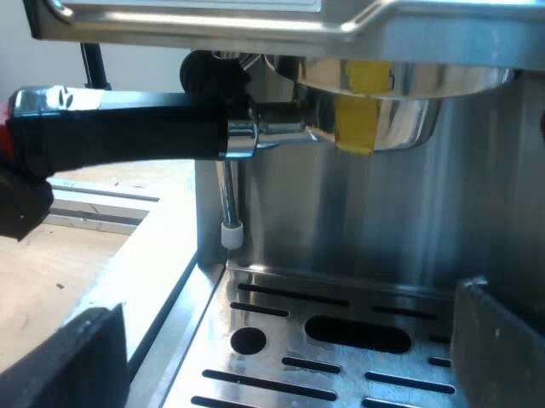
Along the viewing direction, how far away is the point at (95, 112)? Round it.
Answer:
Around 17cm.
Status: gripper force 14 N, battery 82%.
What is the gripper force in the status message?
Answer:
14 N
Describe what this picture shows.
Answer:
A close view of a metal espresso machine with a black-handled portafilter under its brew head, a slotted drip tray below, and dark gripper fingers at the lower edges.
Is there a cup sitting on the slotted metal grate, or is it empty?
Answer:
It is empty.
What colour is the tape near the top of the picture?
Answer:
The tape is yellow.
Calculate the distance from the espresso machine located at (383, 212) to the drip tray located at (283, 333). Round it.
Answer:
Roughly 8cm.
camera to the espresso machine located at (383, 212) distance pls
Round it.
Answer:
Estimated at 28cm.
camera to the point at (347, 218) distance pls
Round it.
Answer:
29cm.
